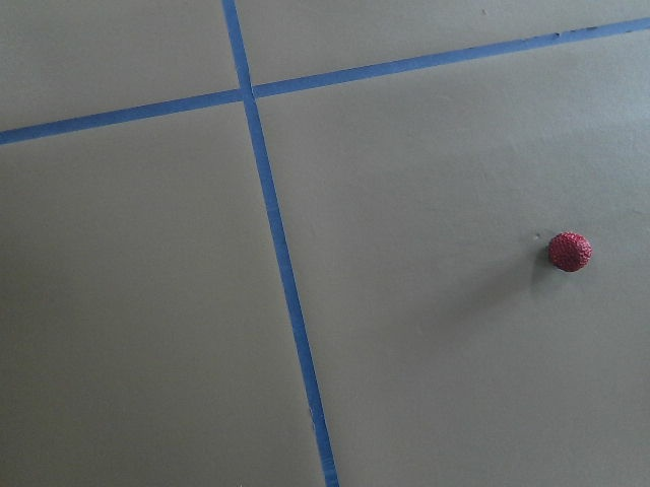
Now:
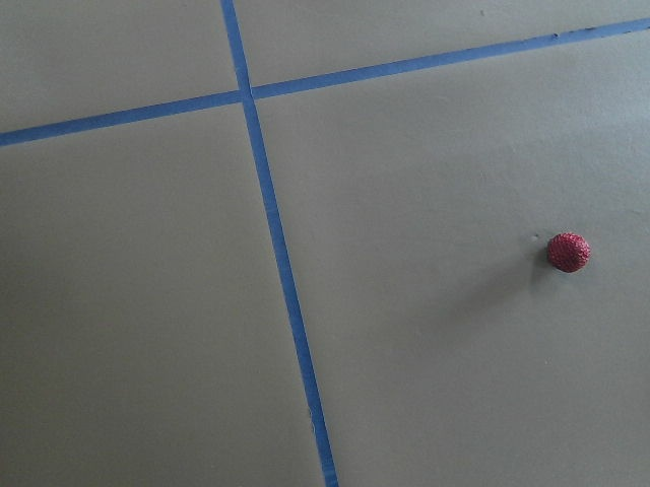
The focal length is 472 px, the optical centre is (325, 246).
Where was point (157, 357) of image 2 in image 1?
[158, 356]
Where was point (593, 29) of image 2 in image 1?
[594, 29]
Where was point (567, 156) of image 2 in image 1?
[568, 156]
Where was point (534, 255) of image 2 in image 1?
[535, 254]
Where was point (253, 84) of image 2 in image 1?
[254, 83]
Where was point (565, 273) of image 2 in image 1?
[566, 272]
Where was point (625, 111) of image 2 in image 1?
[626, 110]
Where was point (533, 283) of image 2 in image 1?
[534, 283]
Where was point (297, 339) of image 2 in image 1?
[297, 338]
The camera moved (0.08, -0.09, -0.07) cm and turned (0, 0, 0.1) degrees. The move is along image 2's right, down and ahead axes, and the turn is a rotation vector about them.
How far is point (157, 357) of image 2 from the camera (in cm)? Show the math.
In image 1: (158, 356)
Lens distortion: small
Without the rotation = (158, 356) rotated by (0, 0, -0.1) degrees = (158, 356)
Shift in x = 158 - 157 = 1 px, too small to triangulate
Depth ~ 35.1 cm
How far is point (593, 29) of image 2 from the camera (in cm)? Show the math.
In image 1: (594, 29)
Lens distortion: small
Without the rotation = (594, 29) rotated by (0, 0, -0.1) degrees = (594, 29)
Shift in x = 594 - 593 = 1 px, too small to triangulate
Depth ~ 40.1 cm
